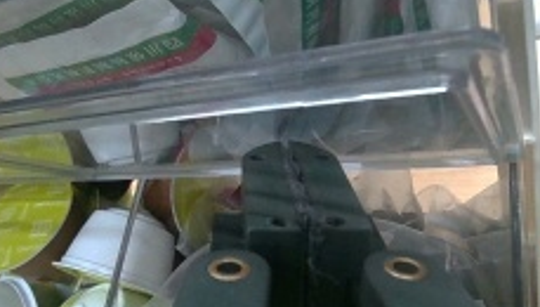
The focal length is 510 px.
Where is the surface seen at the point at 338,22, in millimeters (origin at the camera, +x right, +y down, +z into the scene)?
(16, -30, 120)

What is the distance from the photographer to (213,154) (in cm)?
16.0

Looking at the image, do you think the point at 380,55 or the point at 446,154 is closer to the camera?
the point at 380,55

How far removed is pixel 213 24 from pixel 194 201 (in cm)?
11.3

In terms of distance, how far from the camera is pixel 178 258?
21.1 cm

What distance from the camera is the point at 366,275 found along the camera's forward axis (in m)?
0.073

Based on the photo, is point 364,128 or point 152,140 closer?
point 364,128

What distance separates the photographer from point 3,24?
11.0 cm

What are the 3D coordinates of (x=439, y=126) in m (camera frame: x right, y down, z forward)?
(0.035, -0.006, 0.109)

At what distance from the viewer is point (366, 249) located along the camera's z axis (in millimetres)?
82

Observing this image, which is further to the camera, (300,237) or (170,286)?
(170,286)

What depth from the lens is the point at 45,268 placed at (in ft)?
0.692

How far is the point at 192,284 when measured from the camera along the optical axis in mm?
69

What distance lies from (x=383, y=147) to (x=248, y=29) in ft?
0.137

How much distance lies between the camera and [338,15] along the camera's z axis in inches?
4.63

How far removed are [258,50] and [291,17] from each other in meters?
0.018

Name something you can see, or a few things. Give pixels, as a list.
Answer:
- clear organizer [215,95]

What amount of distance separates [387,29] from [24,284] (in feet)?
0.680
